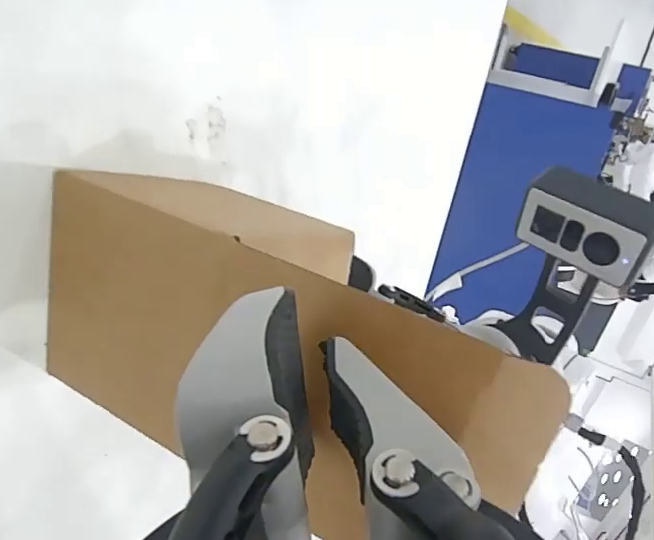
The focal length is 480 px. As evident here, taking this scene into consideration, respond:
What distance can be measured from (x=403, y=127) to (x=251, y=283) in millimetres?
298

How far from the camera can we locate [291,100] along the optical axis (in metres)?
0.27

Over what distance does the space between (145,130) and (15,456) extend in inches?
5.61

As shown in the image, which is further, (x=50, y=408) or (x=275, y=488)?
(x=50, y=408)

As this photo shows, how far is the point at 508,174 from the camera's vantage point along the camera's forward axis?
3.505 ft

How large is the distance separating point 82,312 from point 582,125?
1040 mm

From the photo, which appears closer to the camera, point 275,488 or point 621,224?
point 275,488

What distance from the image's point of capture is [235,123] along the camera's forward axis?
24.3 centimetres

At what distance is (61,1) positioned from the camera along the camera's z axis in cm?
16.0

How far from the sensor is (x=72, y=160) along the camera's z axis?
17.7 centimetres

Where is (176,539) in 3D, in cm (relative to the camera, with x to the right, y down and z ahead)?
(-2.3, 4.0, 6.7)

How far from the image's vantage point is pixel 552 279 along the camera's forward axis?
0.927 ft

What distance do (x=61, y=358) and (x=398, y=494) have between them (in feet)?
0.52

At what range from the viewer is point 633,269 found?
0.713 feet

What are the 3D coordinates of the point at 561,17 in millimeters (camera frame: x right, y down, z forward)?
(1609, -1731, 3388)

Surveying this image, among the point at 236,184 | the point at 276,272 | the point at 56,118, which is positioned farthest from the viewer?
the point at 236,184

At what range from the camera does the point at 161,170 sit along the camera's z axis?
21.4cm

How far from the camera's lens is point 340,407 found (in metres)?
0.11

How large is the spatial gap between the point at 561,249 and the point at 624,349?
7348 mm

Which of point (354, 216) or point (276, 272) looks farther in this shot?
point (354, 216)

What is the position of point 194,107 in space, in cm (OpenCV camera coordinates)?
(-5.7, -6.9, 21.9)

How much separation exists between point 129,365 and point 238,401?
0.09 m

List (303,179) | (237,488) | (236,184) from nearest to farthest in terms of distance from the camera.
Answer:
(237,488)
(236,184)
(303,179)
